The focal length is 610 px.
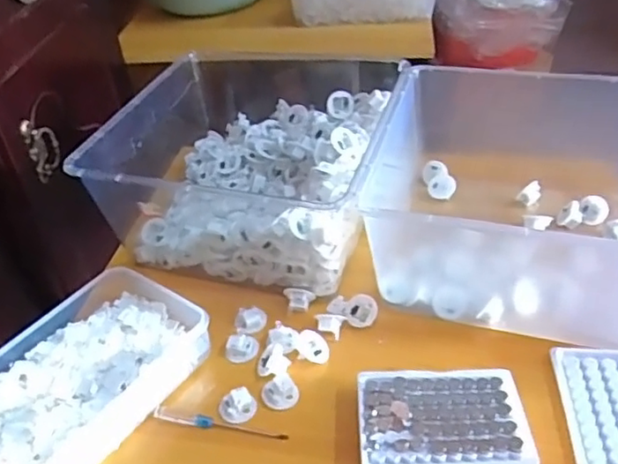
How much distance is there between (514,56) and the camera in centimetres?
131.3

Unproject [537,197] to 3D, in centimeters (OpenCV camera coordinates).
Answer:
(26.5, -4.0, 71.6)

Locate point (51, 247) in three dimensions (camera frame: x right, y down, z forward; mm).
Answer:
(-362, 22, 848)

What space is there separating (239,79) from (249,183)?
1024mm

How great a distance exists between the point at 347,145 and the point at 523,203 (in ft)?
0.736

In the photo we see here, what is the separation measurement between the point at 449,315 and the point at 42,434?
387 mm

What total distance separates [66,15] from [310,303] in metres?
0.529

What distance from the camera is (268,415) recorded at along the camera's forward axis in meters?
0.542

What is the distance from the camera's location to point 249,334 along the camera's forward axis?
60.0cm

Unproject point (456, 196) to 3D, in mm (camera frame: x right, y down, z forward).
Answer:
(177, -43, 739)

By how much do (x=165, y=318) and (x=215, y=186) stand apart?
185 millimetres

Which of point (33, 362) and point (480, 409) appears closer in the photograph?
point (480, 409)

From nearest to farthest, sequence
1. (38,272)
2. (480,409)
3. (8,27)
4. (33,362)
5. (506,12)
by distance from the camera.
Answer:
1. (480,409)
2. (33,362)
3. (8,27)
4. (38,272)
5. (506,12)

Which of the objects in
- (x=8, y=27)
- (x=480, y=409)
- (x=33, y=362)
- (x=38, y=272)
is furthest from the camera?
(x=38, y=272)

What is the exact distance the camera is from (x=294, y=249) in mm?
594

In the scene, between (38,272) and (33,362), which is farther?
(38,272)

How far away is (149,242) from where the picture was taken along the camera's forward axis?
0.674 metres

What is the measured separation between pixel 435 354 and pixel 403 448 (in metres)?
0.128

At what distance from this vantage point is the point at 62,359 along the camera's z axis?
0.570 m

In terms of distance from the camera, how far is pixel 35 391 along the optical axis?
55.0 cm

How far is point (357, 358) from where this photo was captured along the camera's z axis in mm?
581

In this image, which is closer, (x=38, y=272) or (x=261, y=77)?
(x=38, y=272)

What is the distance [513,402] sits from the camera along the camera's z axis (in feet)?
1.637
